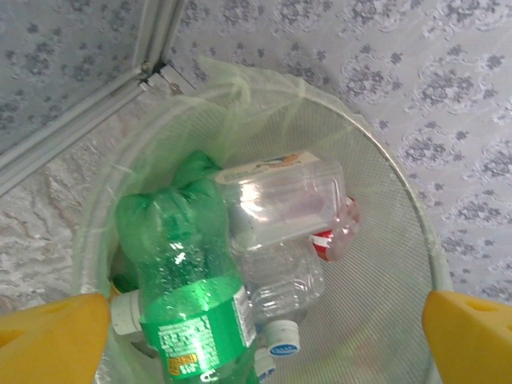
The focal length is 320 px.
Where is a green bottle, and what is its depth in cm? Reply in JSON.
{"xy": [196, 320], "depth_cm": 16.0}
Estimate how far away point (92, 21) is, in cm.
35.6
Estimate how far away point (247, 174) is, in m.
0.224
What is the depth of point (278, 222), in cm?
22.3
